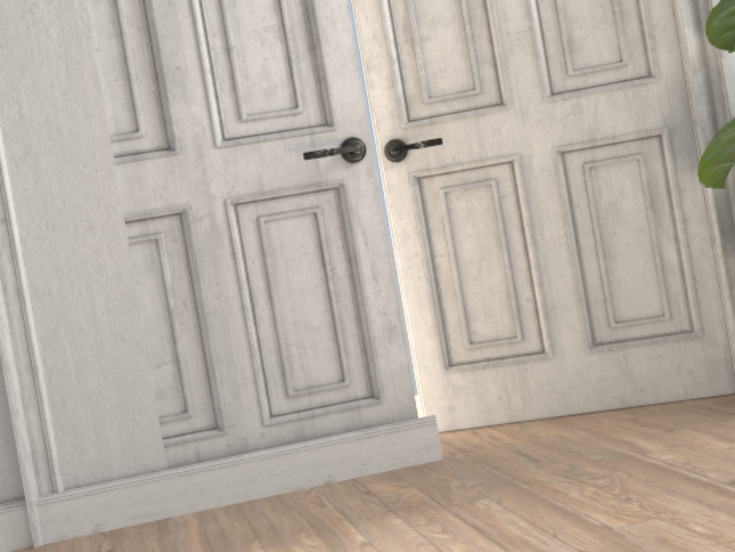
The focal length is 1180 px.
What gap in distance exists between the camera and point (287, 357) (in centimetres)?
362

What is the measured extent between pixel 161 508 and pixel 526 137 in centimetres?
170

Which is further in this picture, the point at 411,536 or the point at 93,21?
the point at 93,21

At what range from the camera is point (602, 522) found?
2698mm

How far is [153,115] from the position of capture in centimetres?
352

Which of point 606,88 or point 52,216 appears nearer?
point 52,216

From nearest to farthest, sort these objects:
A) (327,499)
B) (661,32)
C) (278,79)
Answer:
1. (327,499)
2. (278,79)
3. (661,32)

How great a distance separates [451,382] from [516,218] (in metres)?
0.60

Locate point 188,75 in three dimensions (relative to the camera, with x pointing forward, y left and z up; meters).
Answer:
(3.52, 0.54, 0.60)

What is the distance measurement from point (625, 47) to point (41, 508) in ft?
7.70

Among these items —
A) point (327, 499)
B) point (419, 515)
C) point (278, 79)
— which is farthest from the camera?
point (278, 79)

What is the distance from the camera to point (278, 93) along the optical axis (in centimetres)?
360

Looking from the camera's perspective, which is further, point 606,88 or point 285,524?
point 606,88

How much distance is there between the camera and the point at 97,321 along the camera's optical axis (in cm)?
345

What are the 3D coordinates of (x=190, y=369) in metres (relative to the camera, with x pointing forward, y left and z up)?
(3.55, 0.53, -0.28)

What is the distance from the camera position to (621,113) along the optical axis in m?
3.91

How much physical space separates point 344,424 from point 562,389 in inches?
32.5

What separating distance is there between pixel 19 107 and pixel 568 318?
1.90 meters

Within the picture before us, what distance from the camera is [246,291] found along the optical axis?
357 centimetres

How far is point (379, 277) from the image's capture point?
3658mm

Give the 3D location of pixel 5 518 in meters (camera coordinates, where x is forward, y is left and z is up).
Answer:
(3.37, 1.04, -0.69)

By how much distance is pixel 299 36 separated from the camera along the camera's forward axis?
3618 mm

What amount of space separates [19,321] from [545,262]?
1.73 meters
